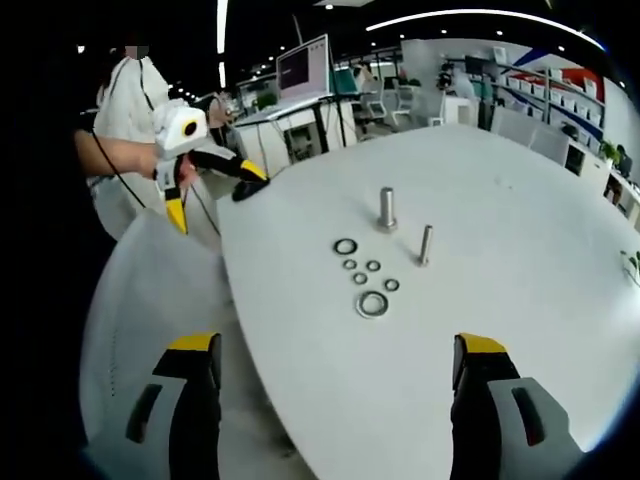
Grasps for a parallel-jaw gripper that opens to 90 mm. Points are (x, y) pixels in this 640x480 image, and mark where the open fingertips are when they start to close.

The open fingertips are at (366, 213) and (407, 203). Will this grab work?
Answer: Yes

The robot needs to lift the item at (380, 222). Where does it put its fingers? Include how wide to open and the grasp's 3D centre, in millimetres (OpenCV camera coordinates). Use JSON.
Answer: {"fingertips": [[366, 211], [408, 205]], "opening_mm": 62, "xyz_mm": [86, -52, 290]}

